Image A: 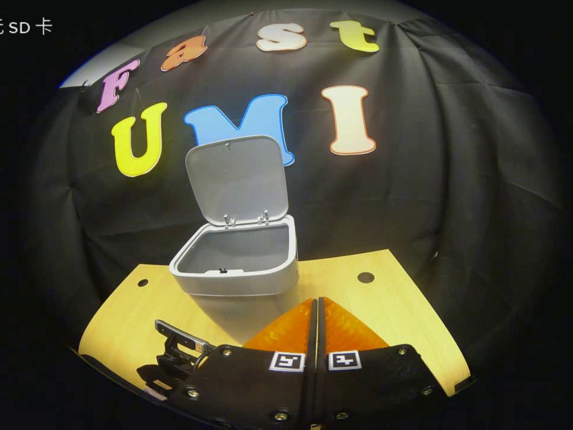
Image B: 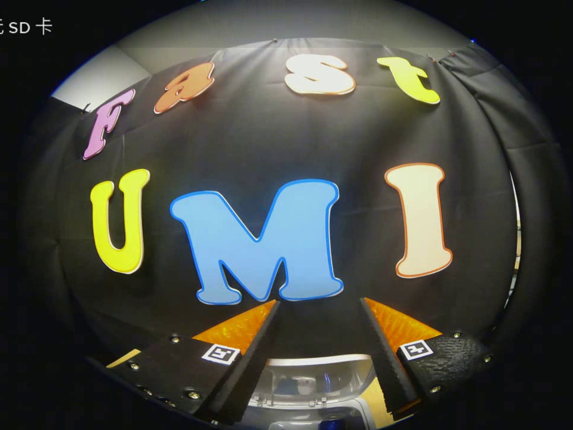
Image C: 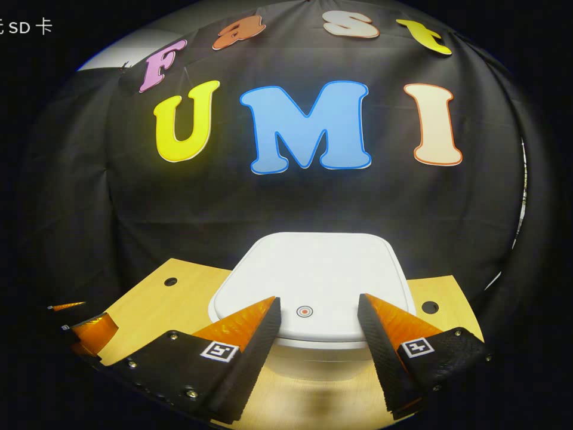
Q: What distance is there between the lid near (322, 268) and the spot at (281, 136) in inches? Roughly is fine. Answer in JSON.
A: {"answer_in": 16}
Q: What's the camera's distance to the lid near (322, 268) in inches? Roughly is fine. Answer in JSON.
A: {"answer_in": 8}
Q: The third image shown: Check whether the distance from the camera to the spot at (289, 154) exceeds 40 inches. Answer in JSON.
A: {"answer": false}
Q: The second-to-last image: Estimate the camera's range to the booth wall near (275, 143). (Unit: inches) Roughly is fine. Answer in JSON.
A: {"answer_in": 15}
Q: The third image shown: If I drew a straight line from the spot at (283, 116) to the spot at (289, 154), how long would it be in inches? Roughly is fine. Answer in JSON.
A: {"answer_in": 5}
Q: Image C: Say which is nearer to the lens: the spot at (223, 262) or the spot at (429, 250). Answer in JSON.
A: {"answer": "spot at (429, 250)"}
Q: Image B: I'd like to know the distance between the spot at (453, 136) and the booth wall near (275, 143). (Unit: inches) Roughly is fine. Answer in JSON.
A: {"answer_in": 19}
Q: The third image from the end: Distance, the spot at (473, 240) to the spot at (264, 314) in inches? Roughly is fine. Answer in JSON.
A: {"answer_in": 28}
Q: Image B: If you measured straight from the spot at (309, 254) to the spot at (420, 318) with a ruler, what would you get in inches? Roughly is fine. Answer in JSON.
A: {"answer_in": 14}
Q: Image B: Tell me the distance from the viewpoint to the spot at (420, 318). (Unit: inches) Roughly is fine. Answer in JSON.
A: {"answer_in": 13}
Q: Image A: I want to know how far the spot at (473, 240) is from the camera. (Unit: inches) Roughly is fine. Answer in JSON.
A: {"answer_in": 16}
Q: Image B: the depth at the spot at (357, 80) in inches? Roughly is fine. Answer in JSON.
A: {"answer_in": 14}
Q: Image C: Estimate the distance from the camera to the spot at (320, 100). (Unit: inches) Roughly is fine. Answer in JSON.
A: {"answer_in": 16}
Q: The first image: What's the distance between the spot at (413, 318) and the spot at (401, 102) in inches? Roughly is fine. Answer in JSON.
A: {"answer_in": 31}
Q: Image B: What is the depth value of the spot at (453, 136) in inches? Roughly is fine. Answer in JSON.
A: {"answer_in": 13}
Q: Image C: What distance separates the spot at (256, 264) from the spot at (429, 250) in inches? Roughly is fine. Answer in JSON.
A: {"answer_in": 22}
